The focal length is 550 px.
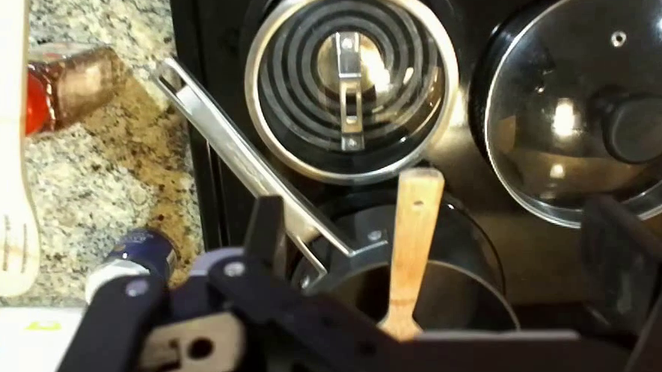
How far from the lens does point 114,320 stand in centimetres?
9.7

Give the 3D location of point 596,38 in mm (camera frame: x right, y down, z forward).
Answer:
(205, -114, 419)

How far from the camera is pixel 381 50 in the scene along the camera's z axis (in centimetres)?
44.5

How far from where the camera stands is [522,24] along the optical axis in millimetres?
430

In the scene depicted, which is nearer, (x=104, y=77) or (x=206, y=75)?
(x=206, y=75)

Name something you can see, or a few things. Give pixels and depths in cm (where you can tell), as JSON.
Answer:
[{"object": "round dark pot", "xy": [469, 299]}, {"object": "long pale wooden spatula", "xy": [8, 102], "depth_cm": 37.4}]

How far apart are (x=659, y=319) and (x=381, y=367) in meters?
0.051

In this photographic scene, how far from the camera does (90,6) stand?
0.497 meters

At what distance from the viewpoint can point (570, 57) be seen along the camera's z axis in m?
0.428

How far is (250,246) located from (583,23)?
385 millimetres

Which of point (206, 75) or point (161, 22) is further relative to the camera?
point (161, 22)

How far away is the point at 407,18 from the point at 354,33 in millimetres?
45

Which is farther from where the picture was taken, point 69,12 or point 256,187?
point 69,12

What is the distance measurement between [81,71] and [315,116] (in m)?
0.197

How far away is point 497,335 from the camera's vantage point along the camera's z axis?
10.1 centimetres

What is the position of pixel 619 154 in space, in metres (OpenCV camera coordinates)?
(0.231, -0.026, 0.438)

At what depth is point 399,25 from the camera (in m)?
0.436

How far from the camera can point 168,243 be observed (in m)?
0.579
